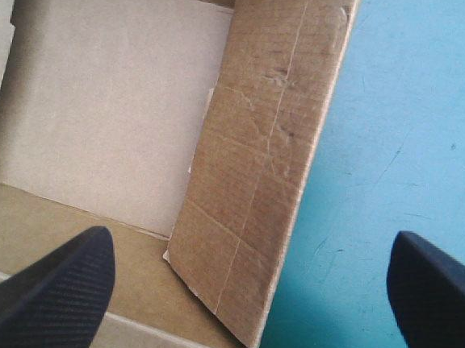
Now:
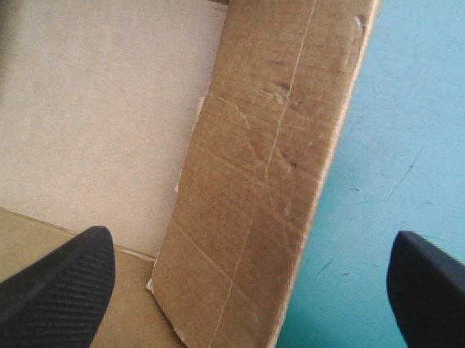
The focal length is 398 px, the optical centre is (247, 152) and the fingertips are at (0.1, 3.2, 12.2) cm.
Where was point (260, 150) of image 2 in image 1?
[263, 127]
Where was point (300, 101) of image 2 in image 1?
[296, 82]
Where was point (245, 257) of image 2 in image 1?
[250, 216]
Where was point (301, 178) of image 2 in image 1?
[297, 145]
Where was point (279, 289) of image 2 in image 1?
[279, 236]
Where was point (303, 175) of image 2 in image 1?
[298, 142]
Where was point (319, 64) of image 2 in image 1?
[311, 49]
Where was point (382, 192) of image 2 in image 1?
[372, 176]
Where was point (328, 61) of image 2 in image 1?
[319, 46]
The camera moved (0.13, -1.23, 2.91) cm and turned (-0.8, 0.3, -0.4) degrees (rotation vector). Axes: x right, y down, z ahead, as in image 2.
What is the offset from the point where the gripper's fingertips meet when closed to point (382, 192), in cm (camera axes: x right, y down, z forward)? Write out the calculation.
In image 1: (372, 176)
Lens distortion: small
Corrected for the turn = (372, 176) rotated by (0.8, -0.3, 0.4) degrees = (369, 171)
Disparity in y = 171 - 192 = -21 px
Pixels from centre = 171 - 152 = 19 px
Depth = (focal length · move down - pixels from centre · move ahead) / disparity = (398 · (-1.23) - 19 · 2.91) / (-21) = (-489.54 - 55.29) / (-21) = -544.83 / (-21) = 25.9 cm
Right of the camera = (x - centre x) · depth / focal length = (382 - 247) · 25.9 / 398 = 8.8 cm
Down from the camera = (y - centre y) · depth / focal length = (192 - 152) · 25.9 / 398 = 2.6 cm
From the fingertips = (right, down, depth) - fingertips = (8.8, 2.6, 25.9) - (0.1, 3.2, 12.2) = (8.7, -0.6, 13.7) cm
Between the fingers? no
